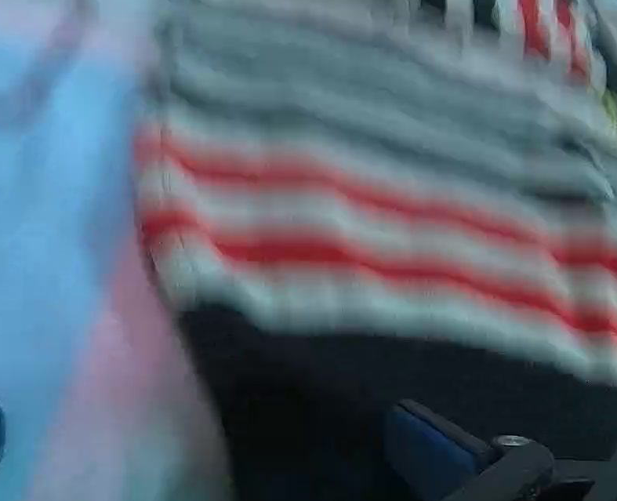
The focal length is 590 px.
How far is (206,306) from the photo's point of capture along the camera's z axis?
18.5cm

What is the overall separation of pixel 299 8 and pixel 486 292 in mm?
168

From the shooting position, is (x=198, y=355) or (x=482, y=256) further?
(x=482, y=256)

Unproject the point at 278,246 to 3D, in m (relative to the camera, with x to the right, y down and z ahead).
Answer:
(-0.010, -0.001, 0.205)

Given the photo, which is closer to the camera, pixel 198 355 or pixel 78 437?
pixel 78 437

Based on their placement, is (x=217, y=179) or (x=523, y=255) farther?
(x=523, y=255)

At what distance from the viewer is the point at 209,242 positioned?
0.198m

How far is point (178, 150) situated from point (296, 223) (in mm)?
51

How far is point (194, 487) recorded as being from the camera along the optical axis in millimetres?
160

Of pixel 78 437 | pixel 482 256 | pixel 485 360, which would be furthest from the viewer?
pixel 482 256

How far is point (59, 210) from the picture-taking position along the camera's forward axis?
0.189 meters

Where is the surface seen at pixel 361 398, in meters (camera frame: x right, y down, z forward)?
(0.018, 0.046, 0.183)

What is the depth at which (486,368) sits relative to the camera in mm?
207

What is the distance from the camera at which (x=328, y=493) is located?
0.166m

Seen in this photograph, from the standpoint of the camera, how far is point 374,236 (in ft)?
0.726

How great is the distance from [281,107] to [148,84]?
5.6 cm

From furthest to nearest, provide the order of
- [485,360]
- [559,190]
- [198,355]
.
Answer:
1. [559,190]
2. [485,360]
3. [198,355]

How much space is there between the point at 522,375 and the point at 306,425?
91 millimetres

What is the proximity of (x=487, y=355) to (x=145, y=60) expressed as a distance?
183 mm

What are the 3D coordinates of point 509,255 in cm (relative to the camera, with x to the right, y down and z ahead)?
(8.8, 0.2, 24.7)

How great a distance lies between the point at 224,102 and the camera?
9.09 inches

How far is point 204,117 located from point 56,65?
0.222 feet

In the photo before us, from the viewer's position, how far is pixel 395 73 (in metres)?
0.284
